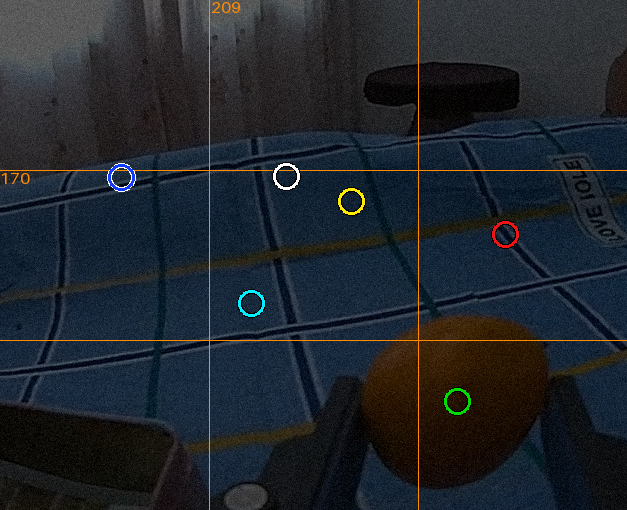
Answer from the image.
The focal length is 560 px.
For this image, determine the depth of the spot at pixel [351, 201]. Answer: 15.1 inches
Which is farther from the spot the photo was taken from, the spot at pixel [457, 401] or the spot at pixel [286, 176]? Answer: The spot at pixel [286, 176]
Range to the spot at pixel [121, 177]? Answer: 15.9 inches
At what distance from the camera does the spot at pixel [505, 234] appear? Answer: 14.3 inches
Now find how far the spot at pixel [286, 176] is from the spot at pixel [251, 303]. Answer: 4.1 inches
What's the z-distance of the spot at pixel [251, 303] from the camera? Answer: 13.1 inches
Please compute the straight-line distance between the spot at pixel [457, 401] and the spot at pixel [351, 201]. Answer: 11.6 inches
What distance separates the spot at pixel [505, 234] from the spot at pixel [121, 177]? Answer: 11.2 inches
